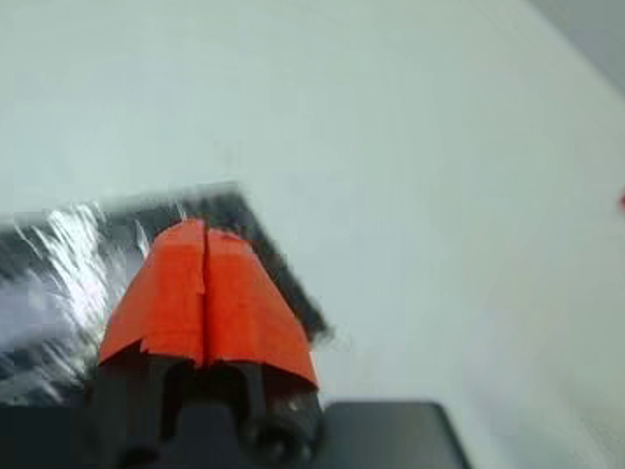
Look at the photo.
distance point (501, 356) and point (11, 209)
(Unit: m) Digits only.

0.221

Estimate the real-world distance between point (491, 394) and point (356, 342). (Unit: m) Digits only.

0.072

What's the camera depth reading for point (491, 394), in m? Digits only.

0.236

Tell me the distance from the viewpoint to point (501, 356). (Unit: m) Digits only.

0.263

Depth to point (356, 342), please. (Unit: m) Digits only.

0.203

Estimate the real-world distance between point (351, 384) and point (477, 335). (Unit: m) Digits only.

0.096

